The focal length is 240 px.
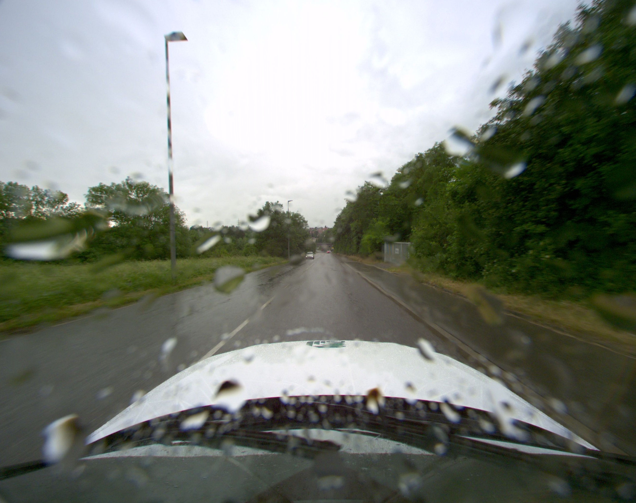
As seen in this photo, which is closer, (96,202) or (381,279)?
(381,279)

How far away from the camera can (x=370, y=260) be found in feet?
95.7

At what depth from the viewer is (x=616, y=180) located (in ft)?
16.7

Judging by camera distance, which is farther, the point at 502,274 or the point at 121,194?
the point at 121,194

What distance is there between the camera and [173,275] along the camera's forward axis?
9910mm

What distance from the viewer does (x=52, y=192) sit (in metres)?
34.3

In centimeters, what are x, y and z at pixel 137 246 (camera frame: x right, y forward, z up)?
(-2665, 3435, 46)

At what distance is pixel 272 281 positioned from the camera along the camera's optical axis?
12.0 m

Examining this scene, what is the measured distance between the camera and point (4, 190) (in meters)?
27.0

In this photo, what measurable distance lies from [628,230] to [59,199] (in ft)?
181

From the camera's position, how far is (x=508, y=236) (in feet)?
24.0

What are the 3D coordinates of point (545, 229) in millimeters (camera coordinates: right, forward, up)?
(5986, 6399, 539)

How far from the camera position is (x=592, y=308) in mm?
4961

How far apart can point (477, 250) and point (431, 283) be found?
85.4 inches

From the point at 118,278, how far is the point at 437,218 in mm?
15211

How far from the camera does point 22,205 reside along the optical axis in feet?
85.3

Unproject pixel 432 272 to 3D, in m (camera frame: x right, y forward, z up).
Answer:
(5.80, 12.51, -1.15)

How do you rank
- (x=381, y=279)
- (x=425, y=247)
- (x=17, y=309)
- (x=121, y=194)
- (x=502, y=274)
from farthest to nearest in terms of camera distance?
(x=121, y=194) > (x=425, y=247) > (x=381, y=279) > (x=502, y=274) > (x=17, y=309)

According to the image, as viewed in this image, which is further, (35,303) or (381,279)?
(381,279)

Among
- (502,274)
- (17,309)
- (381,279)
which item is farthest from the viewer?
(381,279)

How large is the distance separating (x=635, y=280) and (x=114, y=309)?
12.0 meters

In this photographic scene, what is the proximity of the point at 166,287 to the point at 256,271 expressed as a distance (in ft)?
30.0

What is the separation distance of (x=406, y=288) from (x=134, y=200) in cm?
3608
